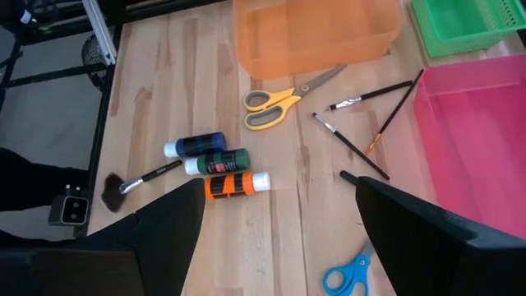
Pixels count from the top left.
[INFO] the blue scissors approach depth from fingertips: 173 mm
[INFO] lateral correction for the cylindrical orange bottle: left
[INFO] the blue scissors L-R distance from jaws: 110 mm to the right
